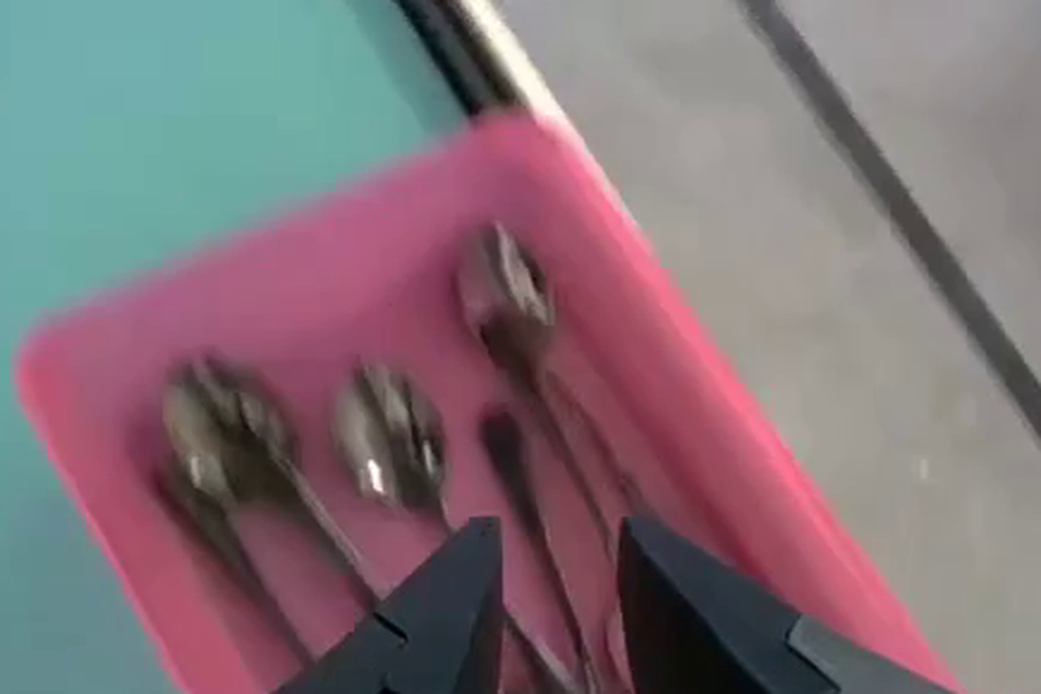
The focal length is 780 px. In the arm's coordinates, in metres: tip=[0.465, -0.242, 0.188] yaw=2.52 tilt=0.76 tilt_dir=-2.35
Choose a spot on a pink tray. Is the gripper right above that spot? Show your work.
Pink tray: pixel (101, 360)
Where the gripper would land: (469, 679)
Offset right in the picture ≈ -0.117 m
Offset up in the picture ≈ 0.084 m
Picture right, in the arm's axes = (cos(yaw), sin(yaw)) = (cos(2.52), sin(2.52)) = (-0.813, 0.582)
Picture up, in the arm's axes = (-sin(yaw), cos(yaw)) = (-0.582, -0.813)
Move = offset right * picture right + offset up * picture up = -0.117 * (-0.813, 0.582) + 0.084 * (-0.582, -0.813) = (0.046, -0.136) m
Goal = tip + move = (0.465, -0.242) + (0.046, -0.136) = (0.511, -0.378) m
Distance to move = sqrt(0.046^2 + (-0.136)^2) = 0.144 m
Lined up (within 0.02 m)? 0.144 >= 0.02, so no
